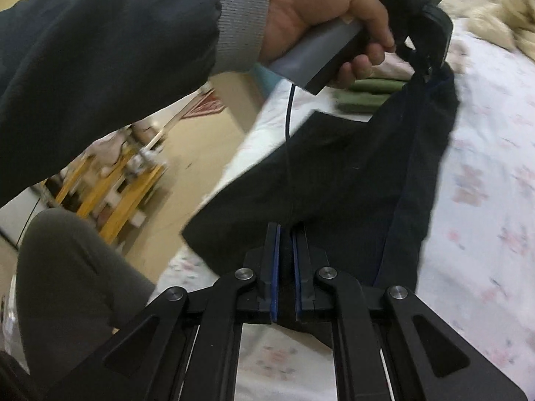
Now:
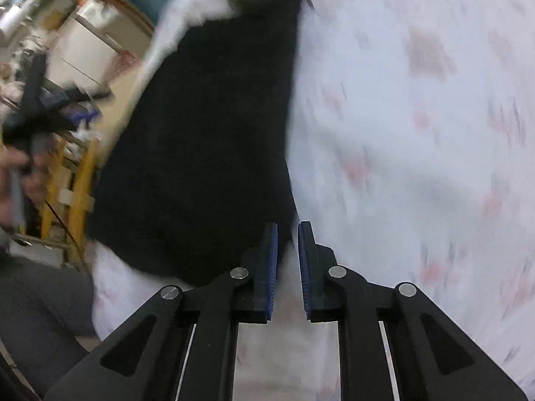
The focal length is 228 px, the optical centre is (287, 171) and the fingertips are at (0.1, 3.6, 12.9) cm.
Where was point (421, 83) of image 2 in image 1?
[460, 206]
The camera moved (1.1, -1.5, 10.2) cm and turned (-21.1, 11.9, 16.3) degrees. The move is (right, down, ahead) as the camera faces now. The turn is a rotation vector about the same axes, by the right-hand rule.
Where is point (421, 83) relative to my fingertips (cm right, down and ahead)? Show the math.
In image 1: (460, 206)
Lens distortion: too large to triangulate
Estimated depth ≈ 17.7 cm
Right of the camera ≈ 12.8 cm
Down from the camera ≈ -8.4 cm
From the fingertips = (right, down, depth) - fingertips = (12.8, -8.4, 17.7) - (0.1, 3.6, 12.9) = (12.7, -12.0, 4.8) cm
Between the fingers? no
